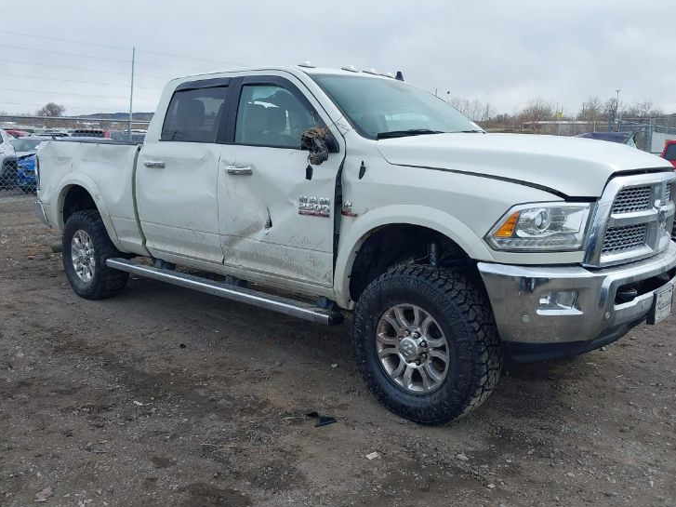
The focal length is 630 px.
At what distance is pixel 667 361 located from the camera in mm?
4712

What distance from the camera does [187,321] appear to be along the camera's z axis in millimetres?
5689

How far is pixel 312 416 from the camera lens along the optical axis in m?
3.82

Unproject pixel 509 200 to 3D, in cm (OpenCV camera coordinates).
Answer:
(87, -27, 317)

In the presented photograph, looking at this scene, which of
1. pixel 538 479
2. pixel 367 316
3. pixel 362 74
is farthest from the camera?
pixel 362 74

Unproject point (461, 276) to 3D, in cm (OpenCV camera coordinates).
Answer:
(70, 13, 356)

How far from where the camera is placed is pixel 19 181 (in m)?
15.6

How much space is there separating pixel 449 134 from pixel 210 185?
1.82m

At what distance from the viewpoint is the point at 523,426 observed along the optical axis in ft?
12.1

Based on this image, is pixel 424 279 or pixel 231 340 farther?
pixel 231 340

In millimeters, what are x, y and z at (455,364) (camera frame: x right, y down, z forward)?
(635, 598, 3411)

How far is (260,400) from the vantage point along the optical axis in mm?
4047

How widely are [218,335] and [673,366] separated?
11.6 feet

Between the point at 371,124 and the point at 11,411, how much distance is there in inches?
112

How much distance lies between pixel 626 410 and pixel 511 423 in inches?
30.9

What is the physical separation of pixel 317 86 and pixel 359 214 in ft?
3.41

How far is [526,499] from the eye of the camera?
297cm

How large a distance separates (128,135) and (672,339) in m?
13.1

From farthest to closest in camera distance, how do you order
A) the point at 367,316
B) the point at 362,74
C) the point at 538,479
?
the point at 362,74 > the point at 367,316 > the point at 538,479

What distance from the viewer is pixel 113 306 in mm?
6120

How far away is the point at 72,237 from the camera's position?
20.6ft

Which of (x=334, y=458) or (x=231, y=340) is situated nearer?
(x=334, y=458)

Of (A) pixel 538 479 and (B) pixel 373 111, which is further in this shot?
(B) pixel 373 111
